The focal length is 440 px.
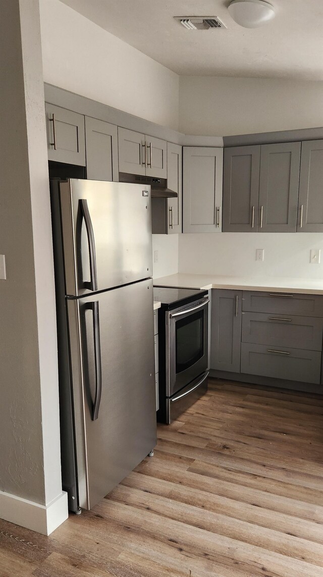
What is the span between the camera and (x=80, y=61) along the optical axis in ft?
9.78

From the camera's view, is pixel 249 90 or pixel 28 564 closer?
pixel 28 564

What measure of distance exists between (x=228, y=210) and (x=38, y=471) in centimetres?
286

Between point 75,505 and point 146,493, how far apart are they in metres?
0.40

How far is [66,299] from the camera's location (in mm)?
2066

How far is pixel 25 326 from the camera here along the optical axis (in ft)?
6.66

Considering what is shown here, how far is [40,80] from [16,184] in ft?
1.54

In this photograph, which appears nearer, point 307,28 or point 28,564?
point 28,564

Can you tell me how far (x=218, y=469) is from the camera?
266cm

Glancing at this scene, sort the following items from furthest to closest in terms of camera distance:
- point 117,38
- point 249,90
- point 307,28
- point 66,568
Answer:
point 249,90 > point 117,38 > point 307,28 > point 66,568

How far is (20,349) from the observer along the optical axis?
2061mm

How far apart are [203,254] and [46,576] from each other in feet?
10.8

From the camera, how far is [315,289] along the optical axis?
140 inches

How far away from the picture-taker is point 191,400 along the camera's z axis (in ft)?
11.6

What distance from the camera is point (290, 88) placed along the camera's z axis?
13.1 ft

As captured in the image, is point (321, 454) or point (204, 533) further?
point (321, 454)

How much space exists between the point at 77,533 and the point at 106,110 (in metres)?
2.44

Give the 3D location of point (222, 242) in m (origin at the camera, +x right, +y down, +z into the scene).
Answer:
(0.63, -0.47, 4.48)

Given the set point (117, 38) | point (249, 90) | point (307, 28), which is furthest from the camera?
point (249, 90)

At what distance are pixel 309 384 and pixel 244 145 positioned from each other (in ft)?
7.25

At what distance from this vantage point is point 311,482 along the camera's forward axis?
2.53 m

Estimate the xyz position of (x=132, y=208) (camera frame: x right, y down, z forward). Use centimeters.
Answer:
(-16, -44, 239)

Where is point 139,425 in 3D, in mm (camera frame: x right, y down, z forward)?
(-134, 821, 2604)
